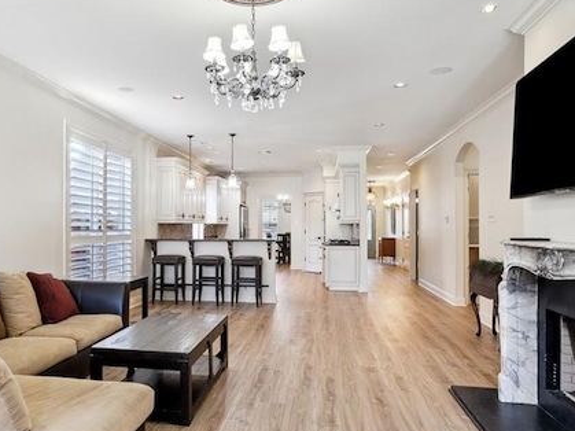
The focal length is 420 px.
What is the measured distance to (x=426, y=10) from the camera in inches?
119

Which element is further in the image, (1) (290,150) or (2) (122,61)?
(1) (290,150)

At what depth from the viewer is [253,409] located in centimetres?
280

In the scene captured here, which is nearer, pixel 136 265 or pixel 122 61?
pixel 122 61

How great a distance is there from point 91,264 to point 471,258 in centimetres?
576

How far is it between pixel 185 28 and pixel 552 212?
2881mm

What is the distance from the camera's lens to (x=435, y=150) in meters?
7.85

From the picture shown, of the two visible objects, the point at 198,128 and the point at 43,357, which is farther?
the point at 198,128

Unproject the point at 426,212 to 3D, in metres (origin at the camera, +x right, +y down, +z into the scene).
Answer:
(2.70, -0.06, 8.58)

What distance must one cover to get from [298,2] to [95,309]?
3.10 meters

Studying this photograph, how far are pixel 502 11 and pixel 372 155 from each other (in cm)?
588

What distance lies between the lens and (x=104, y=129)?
5415mm

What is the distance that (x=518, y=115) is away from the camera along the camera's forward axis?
3.16 meters

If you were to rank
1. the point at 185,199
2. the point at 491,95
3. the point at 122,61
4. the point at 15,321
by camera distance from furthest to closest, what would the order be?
the point at 185,199, the point at 491,95, the point at 122,61, the point at 15,321

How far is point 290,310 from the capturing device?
6.20 meters

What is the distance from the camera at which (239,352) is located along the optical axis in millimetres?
4100

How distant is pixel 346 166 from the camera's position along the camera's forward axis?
26.6 ft

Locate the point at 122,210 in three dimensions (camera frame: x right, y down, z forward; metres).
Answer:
(-2.43, -0.07, 5.90)

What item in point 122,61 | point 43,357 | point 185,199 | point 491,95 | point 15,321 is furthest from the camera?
point 185,199

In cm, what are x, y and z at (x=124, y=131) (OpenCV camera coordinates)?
(-241, -124, 595)

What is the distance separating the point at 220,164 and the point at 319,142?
10.9ft

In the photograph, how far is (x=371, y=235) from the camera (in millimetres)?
16278

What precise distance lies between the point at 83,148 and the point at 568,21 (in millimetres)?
4749
